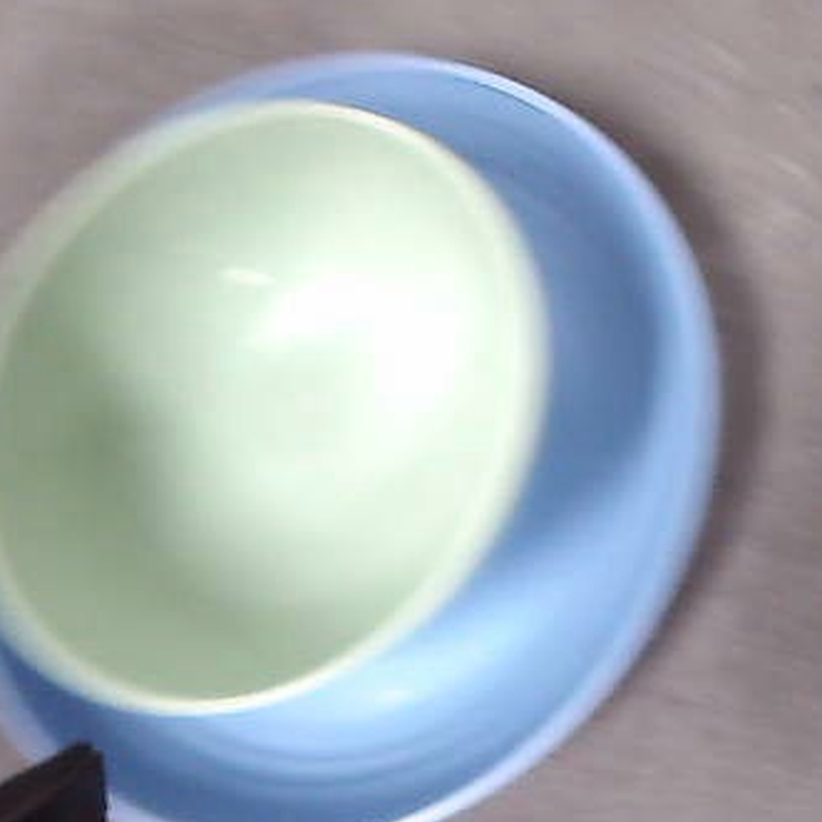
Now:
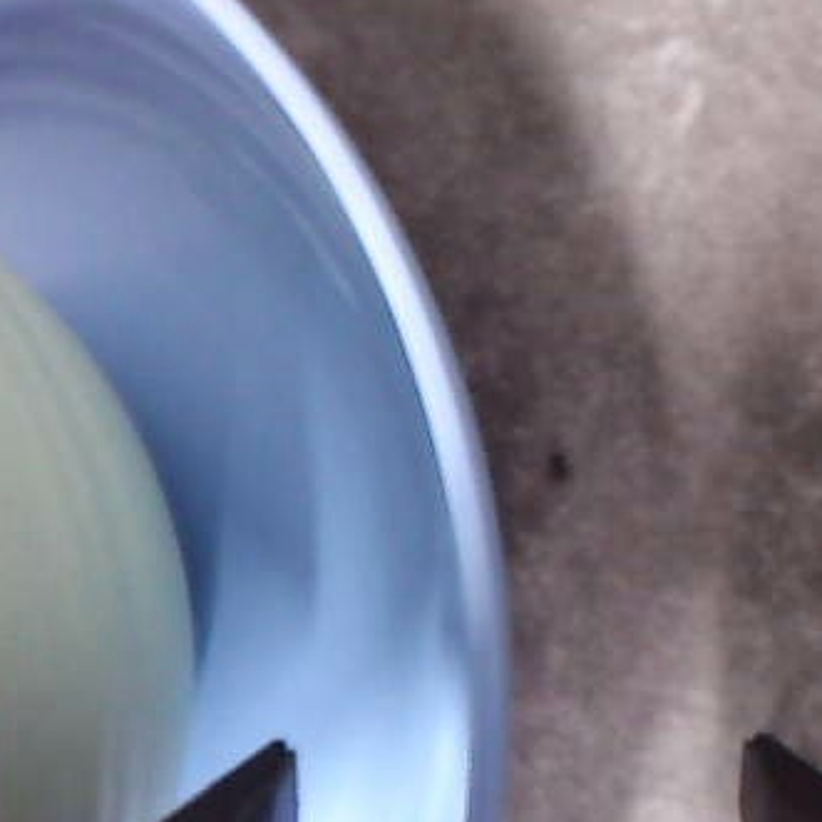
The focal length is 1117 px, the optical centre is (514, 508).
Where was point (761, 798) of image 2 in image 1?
on the gripper
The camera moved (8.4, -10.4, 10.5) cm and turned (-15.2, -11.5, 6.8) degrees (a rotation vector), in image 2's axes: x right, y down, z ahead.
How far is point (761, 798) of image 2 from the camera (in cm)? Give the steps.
In image 1: it moves with the camera, so can't triangulate
Depth by eye ≈ 11.2 cm
